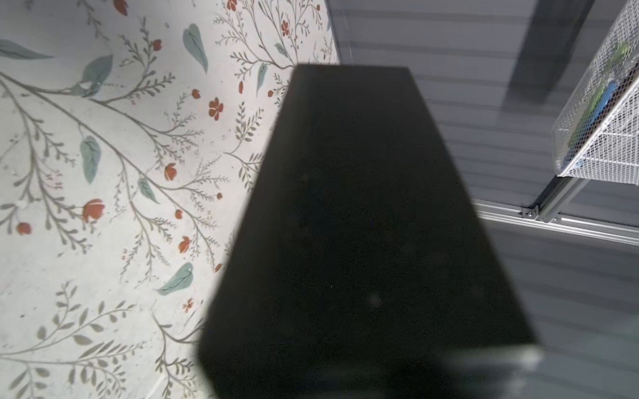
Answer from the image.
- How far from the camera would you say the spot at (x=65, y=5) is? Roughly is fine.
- 158 mm
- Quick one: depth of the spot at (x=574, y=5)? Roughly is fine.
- 352 mm
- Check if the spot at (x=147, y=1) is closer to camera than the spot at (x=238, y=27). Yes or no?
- yes
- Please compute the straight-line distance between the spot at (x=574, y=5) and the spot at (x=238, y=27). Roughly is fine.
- 401 mm
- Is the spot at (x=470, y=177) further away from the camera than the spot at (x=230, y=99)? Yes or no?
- yes
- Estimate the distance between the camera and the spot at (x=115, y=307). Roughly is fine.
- 218 mm
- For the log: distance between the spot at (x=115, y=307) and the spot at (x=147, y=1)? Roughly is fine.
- 172 mm
